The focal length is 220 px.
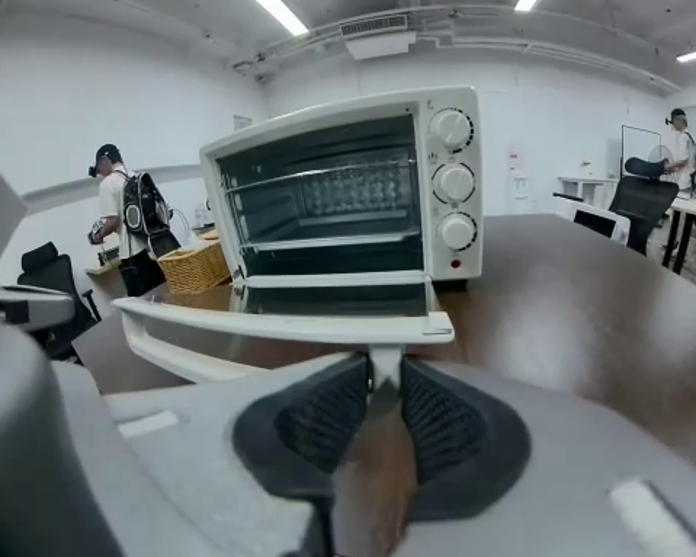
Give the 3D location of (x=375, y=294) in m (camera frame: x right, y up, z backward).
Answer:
(0.039, -0.023, -0.315)

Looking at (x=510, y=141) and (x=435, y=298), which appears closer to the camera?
(x=435, y=298)

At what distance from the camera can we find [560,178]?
2381 mm

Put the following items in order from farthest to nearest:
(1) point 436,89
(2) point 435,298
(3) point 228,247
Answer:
(3) point 228,247 > (2) point 435,298 > (1) point 436,89

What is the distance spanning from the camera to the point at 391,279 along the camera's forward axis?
31.5cm

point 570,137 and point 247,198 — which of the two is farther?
point 570,137

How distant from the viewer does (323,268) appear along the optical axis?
1.195ft

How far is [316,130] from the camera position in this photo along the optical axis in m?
0.25

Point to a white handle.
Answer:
(198, 364)

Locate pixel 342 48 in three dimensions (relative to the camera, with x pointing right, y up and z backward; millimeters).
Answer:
(-271, 3695, -2494)

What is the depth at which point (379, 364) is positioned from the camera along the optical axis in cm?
11.0

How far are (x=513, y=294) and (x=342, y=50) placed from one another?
14.420 ft

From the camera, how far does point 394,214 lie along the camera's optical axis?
0.46 metres

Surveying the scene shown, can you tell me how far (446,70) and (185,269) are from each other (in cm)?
404.7

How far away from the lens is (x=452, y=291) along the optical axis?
11.86 inches

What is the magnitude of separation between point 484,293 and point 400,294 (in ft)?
0.40

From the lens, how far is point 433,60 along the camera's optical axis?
2231 mm

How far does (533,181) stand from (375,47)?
3.30m
